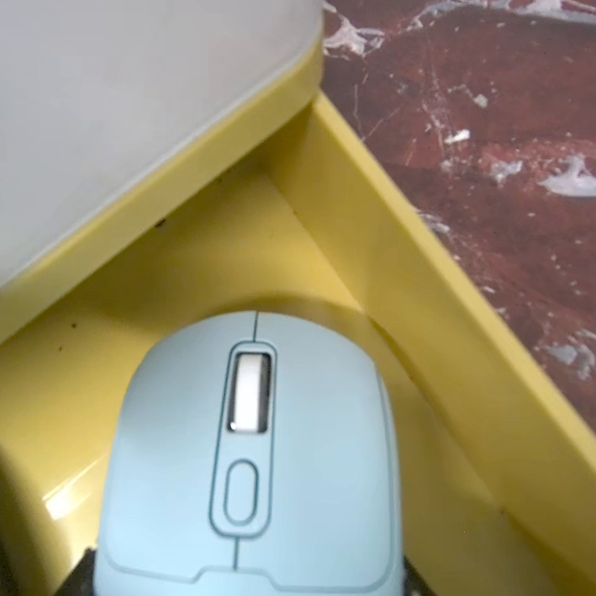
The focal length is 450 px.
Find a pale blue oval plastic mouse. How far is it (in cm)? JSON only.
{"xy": [248, 581], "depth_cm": 7.5}
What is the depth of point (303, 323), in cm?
10.1
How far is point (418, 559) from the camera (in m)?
0.12
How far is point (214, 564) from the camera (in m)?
0.08
